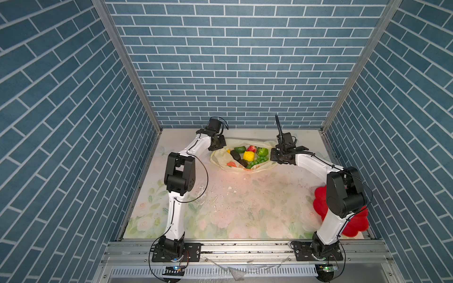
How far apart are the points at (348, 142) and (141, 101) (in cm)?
125.6
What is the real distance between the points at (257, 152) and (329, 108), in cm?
56.7
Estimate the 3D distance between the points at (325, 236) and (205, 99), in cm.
91.5
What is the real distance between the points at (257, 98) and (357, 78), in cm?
54.7
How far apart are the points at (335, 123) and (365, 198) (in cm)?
77.0
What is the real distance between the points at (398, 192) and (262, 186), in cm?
57.3
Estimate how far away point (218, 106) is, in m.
1.12
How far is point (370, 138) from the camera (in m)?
0.85
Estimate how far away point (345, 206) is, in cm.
49.4
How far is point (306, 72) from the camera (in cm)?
95.5
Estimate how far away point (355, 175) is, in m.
0.51
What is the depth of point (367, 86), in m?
0.87
